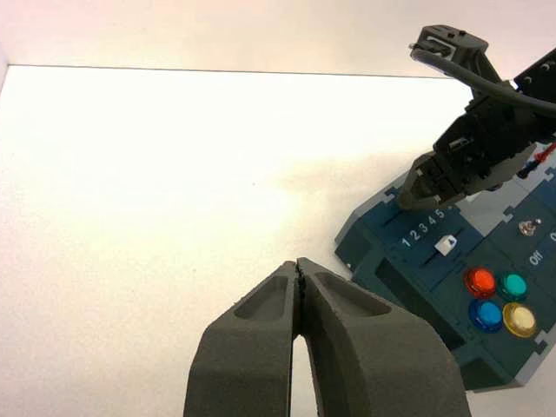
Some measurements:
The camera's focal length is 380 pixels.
please estimate depth for the surface at x=186, y=340
(Unit: centimeters) around 39.2 cm
For my depth test, please say which of the surface at x=160, y=354 and the surface at x=365, y=96 is the farther object. the surface at x=365, y=96
I'd like the distance from the camera to the surface at x=542, y=351. (Unit: centimeters) around 35.3 cm
Could you tell me how far apart the surface at x=523, y=397 and the surface at x=363, y=360 really are? (Unit: centimeters) around 46.2 cm
what depth is the surface at x=452, y=241 at
(Unit: centimeters) around 39.0 cm
In this picture, how far from the camera is the surface at x=523, y=397? (Unit: centimeters) around 41.4 cm
